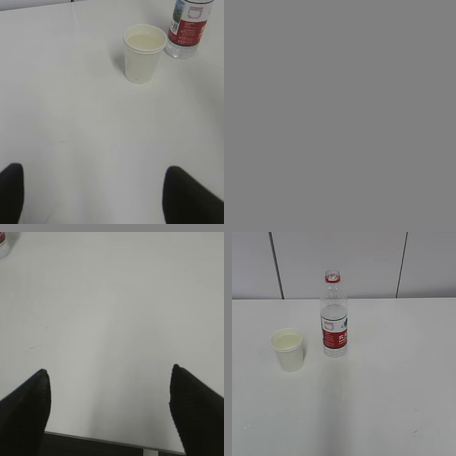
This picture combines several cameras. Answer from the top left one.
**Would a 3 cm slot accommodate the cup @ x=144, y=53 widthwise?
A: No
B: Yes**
A

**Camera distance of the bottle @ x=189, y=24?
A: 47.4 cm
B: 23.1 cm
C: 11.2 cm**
A

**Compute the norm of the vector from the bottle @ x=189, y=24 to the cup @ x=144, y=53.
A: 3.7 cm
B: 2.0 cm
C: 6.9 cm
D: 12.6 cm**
D

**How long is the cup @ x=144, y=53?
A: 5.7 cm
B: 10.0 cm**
B

